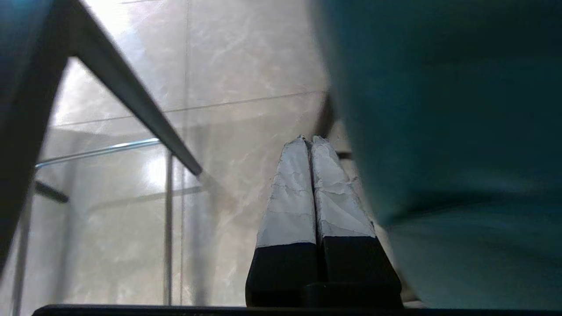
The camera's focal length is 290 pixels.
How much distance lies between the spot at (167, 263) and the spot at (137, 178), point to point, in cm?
Best guess: 26.2 cm.
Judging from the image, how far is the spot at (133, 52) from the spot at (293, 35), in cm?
They're about 59.1 cm apart.
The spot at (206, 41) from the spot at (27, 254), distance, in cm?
I get 84.6 cm.
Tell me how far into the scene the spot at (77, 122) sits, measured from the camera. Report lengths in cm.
It's about 89.8 cm away.
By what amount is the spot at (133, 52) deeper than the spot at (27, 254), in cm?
Looks like 32.2 cm.
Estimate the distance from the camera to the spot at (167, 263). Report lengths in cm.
Close to 71.0 cm.
